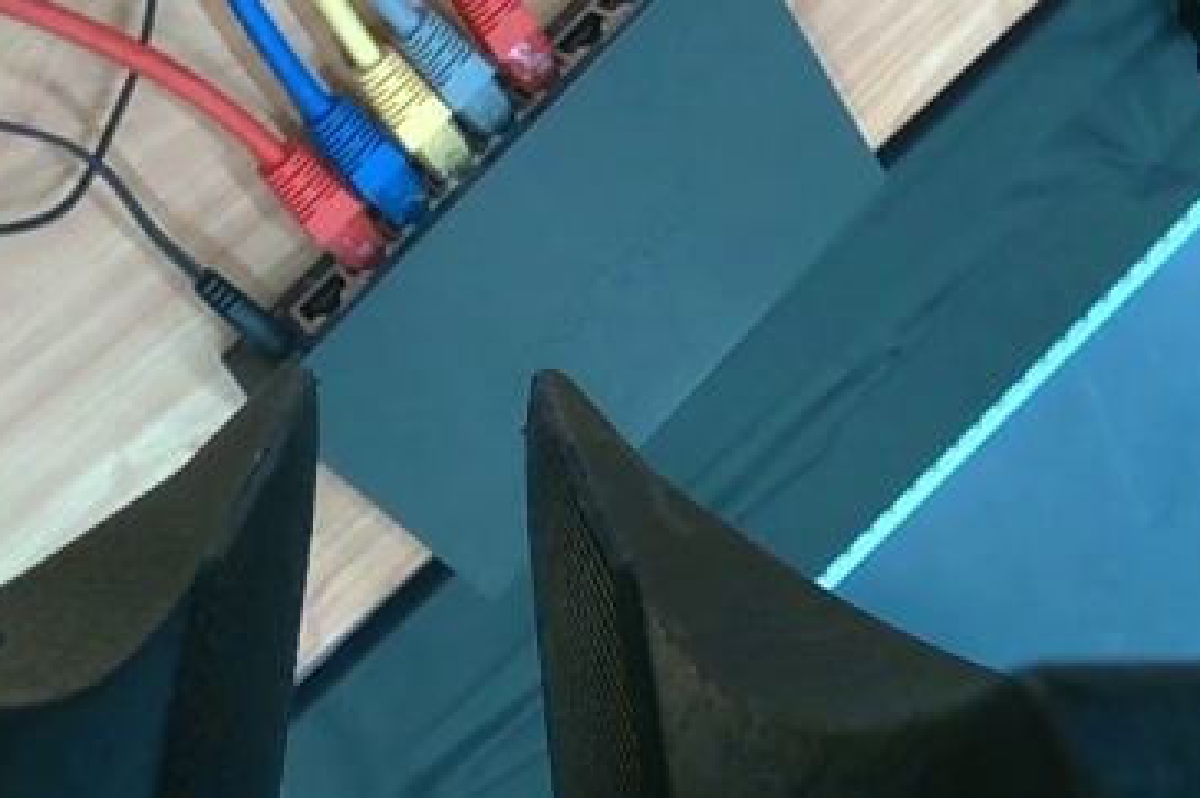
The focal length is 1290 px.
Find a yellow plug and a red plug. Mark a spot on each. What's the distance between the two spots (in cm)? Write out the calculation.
Yellow plug: pixel (400, 97), depth ≈ 28.5 cm
Red plug: pixel (496, 14), depth ≈ 29.0 cm
Gap in the image plane ≈ 2.9 cm
Depth gap = 29.0 - 28.5 = 0.5 cm
Total distance = sqrt(gap in the image plane^2 + depth gap^2) = sqrt(2.9^2 + 0.5^2) = 2.9 cm
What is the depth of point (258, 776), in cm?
9.8
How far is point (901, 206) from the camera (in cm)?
39.5
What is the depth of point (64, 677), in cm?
6.6
